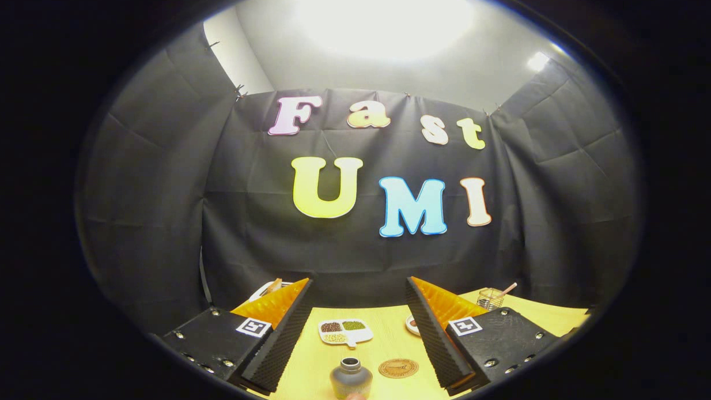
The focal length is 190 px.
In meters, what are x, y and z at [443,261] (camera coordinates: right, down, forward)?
(0.404, 0.323, 0.754)

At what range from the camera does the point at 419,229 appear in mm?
780

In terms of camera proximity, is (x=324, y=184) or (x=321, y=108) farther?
(x=321, y=108)

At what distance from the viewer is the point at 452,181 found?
862mm

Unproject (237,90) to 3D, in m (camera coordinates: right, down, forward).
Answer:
(-0.773, -0.822, 0.835)

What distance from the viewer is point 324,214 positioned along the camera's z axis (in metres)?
0.753

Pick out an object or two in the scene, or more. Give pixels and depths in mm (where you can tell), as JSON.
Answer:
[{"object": "bottle", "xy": [351, 379]}, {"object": "coaster", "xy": [398, 368]}, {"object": "worktop", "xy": [384, 343], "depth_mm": 332}]

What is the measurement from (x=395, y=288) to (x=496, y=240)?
0.643 metres

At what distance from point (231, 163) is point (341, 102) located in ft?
2.285

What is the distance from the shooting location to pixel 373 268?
723mm

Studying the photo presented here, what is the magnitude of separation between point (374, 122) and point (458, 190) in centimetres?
59.2

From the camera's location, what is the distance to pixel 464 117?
3.356ft

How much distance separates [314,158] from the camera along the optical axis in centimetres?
81.7

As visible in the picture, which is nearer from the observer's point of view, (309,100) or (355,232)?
(355,232)

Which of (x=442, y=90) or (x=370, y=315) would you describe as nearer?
(x=370, y=315)

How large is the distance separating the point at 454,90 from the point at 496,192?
1388 mm

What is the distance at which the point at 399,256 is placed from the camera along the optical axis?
74.5cm

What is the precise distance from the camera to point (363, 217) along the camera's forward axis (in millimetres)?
770
